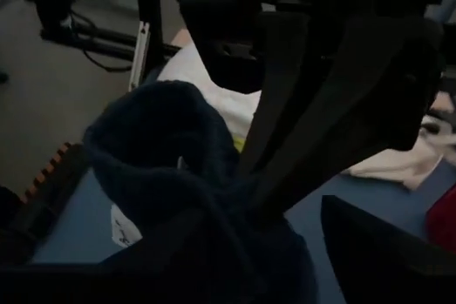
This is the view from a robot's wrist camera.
Horizontally speaking, is the dark navy garment near (187, 249) right of the tool tip? (yes/no)
No

